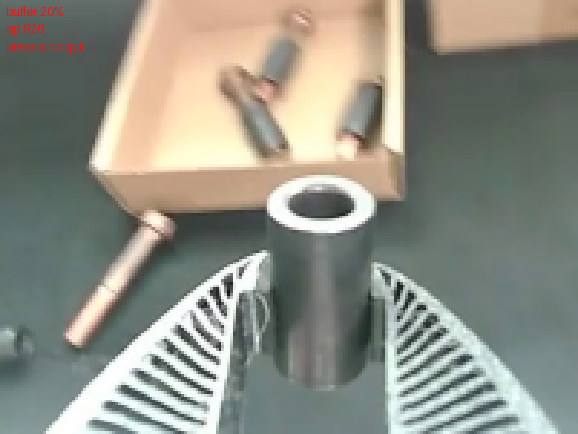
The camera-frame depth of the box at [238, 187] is 323 mm.
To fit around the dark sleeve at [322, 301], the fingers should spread 19 mm.
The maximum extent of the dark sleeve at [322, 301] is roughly 43 mm.
